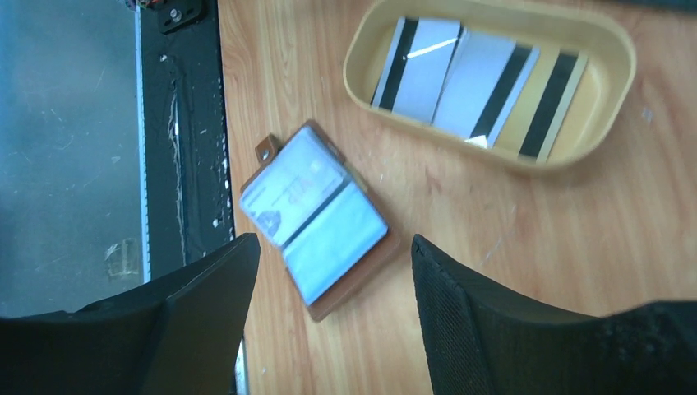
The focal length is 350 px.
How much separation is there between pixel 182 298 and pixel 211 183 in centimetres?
32.0

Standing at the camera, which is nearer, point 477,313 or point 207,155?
point 477,313

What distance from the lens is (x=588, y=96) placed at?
0.813ft

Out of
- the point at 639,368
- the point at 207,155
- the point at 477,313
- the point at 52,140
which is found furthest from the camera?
the point at 52,140

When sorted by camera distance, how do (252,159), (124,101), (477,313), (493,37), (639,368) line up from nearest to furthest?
(639,368) → (477,313) → (493,37) → (252,159) → (124,101)

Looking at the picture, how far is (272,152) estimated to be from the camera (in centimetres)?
32.5

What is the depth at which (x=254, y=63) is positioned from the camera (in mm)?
379

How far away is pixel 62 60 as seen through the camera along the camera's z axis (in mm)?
516

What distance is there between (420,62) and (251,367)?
0.316 meters

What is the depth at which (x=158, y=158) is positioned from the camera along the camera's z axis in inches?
16.24

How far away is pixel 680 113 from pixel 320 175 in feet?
0.846

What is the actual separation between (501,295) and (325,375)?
265 mm

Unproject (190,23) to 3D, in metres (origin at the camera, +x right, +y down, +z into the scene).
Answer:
(-0.186, -0.206, 0.420)

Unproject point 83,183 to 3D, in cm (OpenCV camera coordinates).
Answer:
(-34.6, -1.6, 46.2)

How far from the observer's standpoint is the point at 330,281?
27.9cm

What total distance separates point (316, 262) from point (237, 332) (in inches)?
6.88

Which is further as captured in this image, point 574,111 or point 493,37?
point 493,37

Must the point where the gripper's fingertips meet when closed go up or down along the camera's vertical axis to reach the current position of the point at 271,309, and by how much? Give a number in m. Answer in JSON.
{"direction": "down", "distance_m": 0.088}

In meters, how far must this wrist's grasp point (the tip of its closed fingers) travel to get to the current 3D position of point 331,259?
0.141

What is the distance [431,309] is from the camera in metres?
0.108

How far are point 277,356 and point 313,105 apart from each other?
0.239 m

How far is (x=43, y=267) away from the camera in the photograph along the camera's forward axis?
47.5cm

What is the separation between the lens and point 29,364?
47 millimetres

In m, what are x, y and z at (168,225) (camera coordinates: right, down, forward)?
(-0.197, 0.033, 0.393)

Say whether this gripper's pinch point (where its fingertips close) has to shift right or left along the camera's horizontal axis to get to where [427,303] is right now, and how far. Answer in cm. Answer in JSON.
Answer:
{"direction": "right", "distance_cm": 3.2}

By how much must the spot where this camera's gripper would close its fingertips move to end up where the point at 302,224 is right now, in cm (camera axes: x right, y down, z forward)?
(-3.2, 0.6, 16.5)

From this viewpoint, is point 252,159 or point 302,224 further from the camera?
point 252,159
